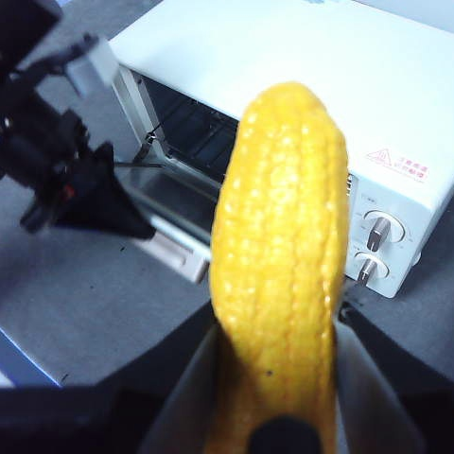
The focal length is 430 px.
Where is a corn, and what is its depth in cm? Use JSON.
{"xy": [280, 245], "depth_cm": 10.3}
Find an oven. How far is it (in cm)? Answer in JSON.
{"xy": [346, 76], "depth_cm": 40.2}
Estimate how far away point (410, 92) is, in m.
0.386
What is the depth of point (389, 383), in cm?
8.3
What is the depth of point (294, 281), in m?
0.103
